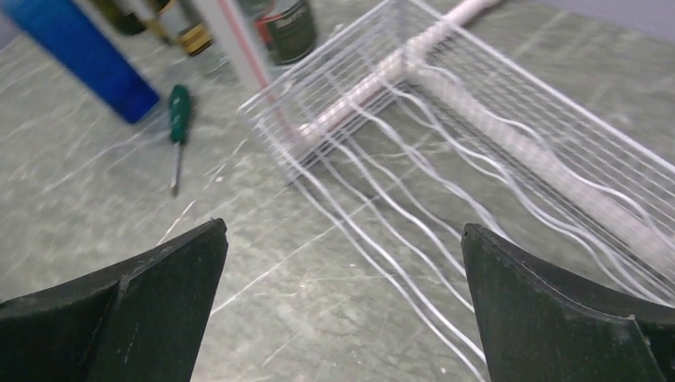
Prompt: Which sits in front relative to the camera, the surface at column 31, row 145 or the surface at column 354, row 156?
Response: the surface at column 354, row 156

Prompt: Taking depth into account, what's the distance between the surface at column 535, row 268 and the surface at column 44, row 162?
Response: 66cm

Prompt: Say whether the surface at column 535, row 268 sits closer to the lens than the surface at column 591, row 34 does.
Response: yes

